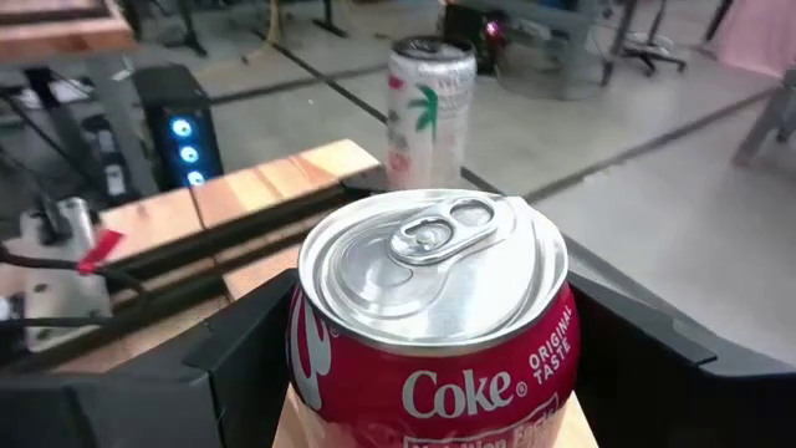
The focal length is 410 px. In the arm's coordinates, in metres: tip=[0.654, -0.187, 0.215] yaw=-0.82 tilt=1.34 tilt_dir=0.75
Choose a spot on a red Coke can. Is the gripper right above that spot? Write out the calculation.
Red Coke can: pixel (435, 331)
Where the gripper would land: (435, 290)
Gap right in the picture ≈ -0.004 m
Gap up in the picture ≈ -0.032 m
Picture right, in the arm's axes = (cos(yaw), sin(yaw)) = (cos(-0.82), sin(-0.82)) = (0.682, -0.731)
Picture up, in the arm's axes = (-sin(yaw), cos(yaw)) = (0.731, 0.682)
Move = gap right · picture right + gap up · picture up = -0.004 · (0.682, -0.731) + (-0.032) · (0.731, 0.682) = (-0.026, -0.019) m
Target = tip + move = (0.654, -0.187) + (-0.026, -0.019) = (0.628, -0.206) m
Distance to move = √((-0.026)² + (-0.019)²) = 0.032 m
Lined up (within 0.02 m)? 0.032 ≥ 0.02, so no
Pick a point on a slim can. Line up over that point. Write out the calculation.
Slim can: pixel (432, 61)
Where the gripper would land: (435, 290)
Gap right in the picture ≈ 0.012 m
Gap up in the picture ≈ 0.182 m
Picture right, in the arm's axes = (cos(yaw), sin(yaw)) = (cos(-0.82), sin(-0.82)) = (0.682, -0.731)
Picture up, in the arm's axes = (-sin(yaw), cos(yaw)) = (0.731, 0.682)
Move = gap right · picture right + gap up · picture up = 0.012 · (0.682, -0.731) + 0.182 · (0.731, 0.682) = (0.141, 0.115) m
Target = tip + move = (0.654, -0.187) + (0.141, 0.115) = (0.795, -0.072) m
Distance to move = √(0.141² + 0.115²) = 0.182 m
Lined up before moving (within 0.02 m)? 0.182 ≥ 0.02, so no
